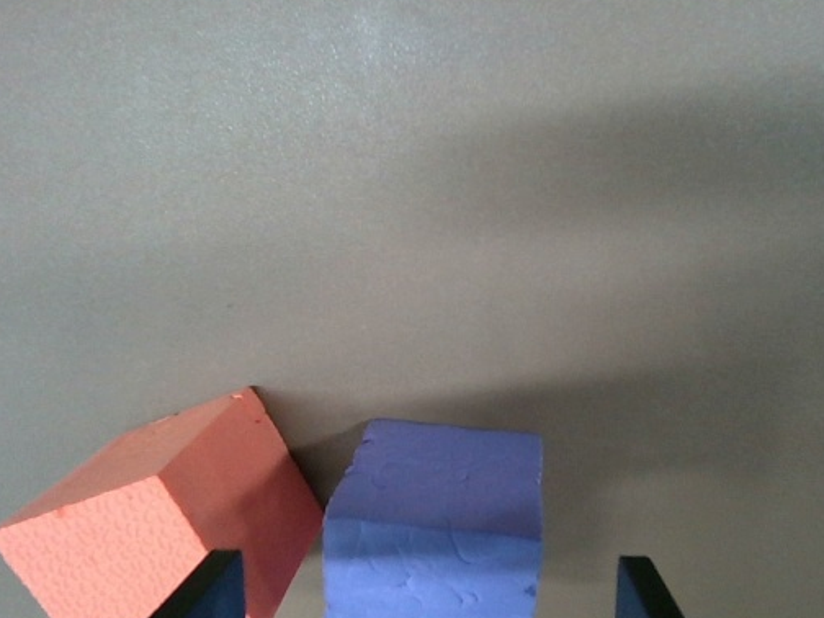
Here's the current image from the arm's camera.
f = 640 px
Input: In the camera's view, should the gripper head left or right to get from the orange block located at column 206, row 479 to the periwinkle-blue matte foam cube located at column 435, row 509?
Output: Right
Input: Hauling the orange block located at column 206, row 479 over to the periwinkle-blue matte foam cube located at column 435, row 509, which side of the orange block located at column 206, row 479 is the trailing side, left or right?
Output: Left
